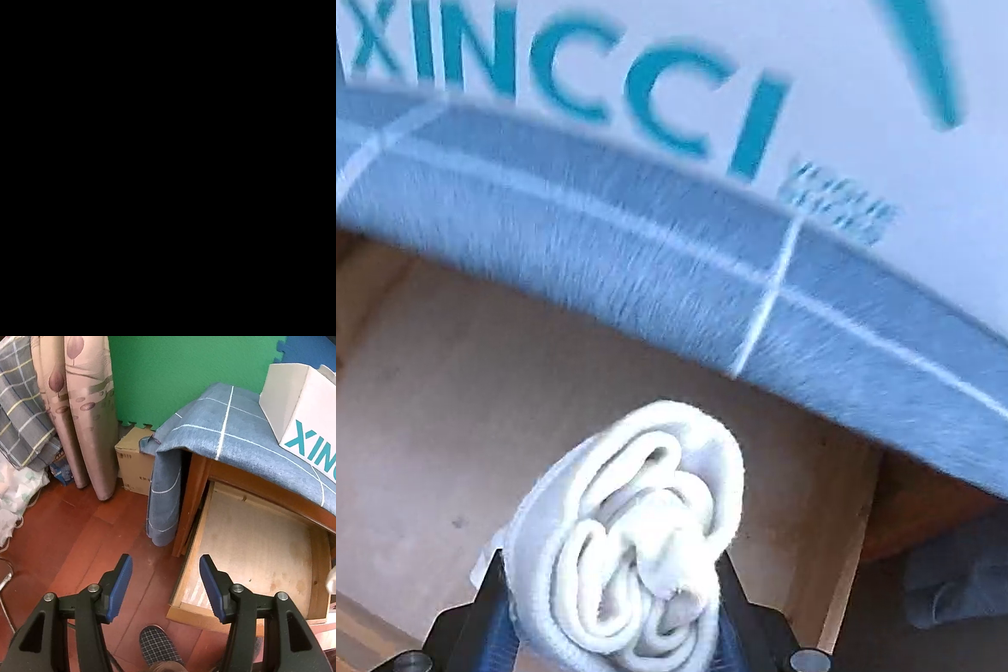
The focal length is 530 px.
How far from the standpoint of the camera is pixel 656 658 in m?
0.088

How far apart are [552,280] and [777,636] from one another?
0.323 feet

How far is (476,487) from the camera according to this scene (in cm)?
31.3

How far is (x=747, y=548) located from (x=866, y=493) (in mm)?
88

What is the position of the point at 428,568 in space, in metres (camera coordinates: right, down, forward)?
(-0.150, 0.140, 0.275)

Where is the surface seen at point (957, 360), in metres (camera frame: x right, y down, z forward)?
(0.091, 0.004, 0.150)

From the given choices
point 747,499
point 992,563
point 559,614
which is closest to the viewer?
point 559,614

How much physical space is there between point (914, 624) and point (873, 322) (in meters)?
0.227

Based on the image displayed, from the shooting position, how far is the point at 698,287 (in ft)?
0.462

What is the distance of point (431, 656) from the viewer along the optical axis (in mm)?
69

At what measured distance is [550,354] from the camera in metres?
0.379

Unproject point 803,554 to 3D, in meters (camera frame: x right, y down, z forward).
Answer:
(0.095, 0.147, 0.334)

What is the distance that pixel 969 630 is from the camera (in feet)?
0.751

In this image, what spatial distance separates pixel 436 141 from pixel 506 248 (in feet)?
0.194

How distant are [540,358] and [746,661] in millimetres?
321

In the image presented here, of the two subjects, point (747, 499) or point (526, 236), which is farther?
point (747, 499)

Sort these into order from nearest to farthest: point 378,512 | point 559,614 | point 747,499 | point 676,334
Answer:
point 559,614
point 676,334
point 378,512
point 747,499

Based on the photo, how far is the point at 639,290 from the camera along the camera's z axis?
136mm

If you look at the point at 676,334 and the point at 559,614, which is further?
the point at 676,334

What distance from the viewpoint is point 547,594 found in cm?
8.8

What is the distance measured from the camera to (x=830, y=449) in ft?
1.262

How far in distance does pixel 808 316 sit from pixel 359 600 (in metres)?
0.301
